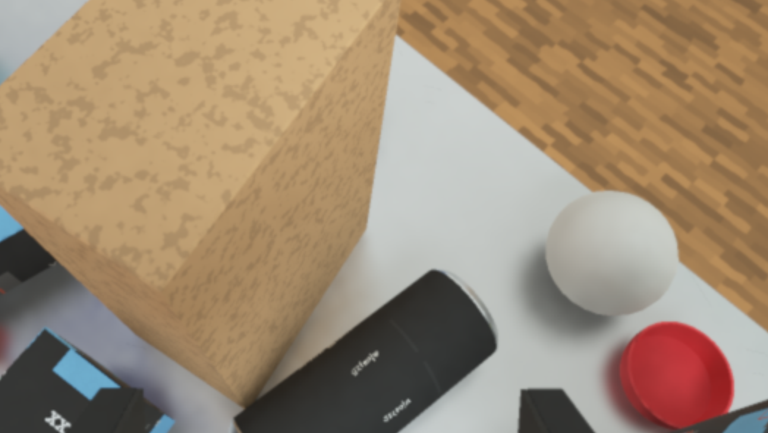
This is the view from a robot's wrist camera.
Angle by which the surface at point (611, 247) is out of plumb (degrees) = 65
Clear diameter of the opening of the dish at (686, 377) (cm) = 5.2
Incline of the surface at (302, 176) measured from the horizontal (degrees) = 90
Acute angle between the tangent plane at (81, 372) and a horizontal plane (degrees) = 0
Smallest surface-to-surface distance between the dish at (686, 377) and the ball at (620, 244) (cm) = 1.0
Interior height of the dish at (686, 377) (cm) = 1.6
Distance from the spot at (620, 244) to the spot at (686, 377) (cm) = 9.7
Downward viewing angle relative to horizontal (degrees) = 67
